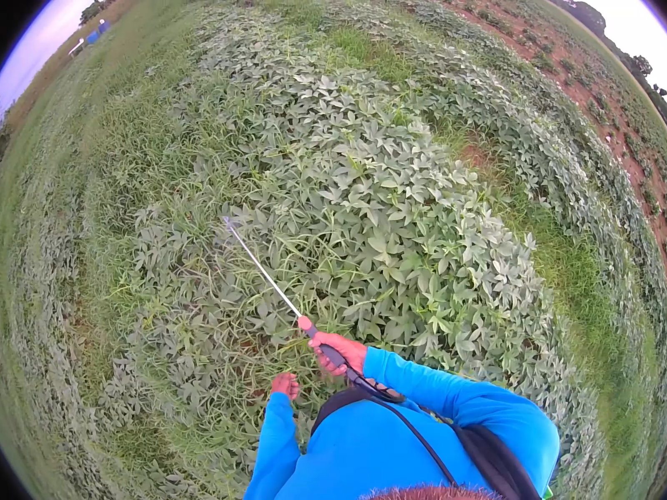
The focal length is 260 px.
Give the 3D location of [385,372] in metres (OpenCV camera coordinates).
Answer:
(0.095, 0.228, 0.432)

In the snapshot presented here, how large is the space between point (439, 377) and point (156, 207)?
5.203 ft

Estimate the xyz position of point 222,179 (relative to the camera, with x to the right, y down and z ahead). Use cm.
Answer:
(-63.8, -40.9, 133.8)

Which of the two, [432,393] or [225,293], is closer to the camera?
[432,393]

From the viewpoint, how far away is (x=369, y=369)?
0.44 meters

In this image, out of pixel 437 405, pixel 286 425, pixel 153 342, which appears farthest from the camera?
pixel 153 342

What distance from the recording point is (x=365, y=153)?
1.29 meters

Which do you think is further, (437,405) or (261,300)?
(261,300)

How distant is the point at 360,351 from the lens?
450mm

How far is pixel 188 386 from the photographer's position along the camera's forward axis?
3.112ft

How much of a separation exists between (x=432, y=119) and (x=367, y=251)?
1.23 m

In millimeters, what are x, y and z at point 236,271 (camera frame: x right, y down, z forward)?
(-459, 98, 1144)

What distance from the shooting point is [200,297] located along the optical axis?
3.591 feet

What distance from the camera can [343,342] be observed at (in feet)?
1.51

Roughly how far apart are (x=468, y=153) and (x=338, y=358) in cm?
177.7

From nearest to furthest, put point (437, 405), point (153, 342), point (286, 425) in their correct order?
1. point (437, 405)
2. point (286, 425)
3. point (153, 342)

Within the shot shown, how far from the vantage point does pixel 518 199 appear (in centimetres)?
144.0

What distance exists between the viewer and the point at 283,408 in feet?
1.85

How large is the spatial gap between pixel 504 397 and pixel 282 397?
0.55 meters

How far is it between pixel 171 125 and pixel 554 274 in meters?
2.94

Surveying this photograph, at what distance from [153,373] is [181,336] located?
0.894ft

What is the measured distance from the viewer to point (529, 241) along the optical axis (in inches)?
50.64
